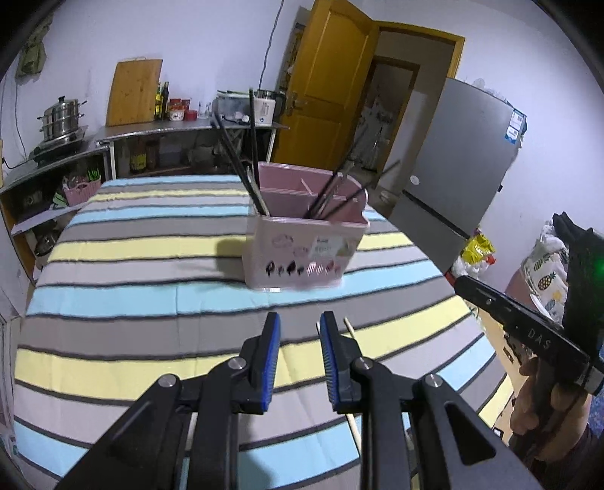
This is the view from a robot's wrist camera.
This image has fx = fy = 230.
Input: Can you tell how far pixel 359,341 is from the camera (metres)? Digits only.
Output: 0.275
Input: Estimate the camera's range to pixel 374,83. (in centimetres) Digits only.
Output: 280.0
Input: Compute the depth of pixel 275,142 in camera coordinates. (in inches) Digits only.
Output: 59.4
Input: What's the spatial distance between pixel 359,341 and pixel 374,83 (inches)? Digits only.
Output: 158.7
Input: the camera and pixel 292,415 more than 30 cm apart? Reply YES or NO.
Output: NO
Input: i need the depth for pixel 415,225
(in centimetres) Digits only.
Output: 120.0
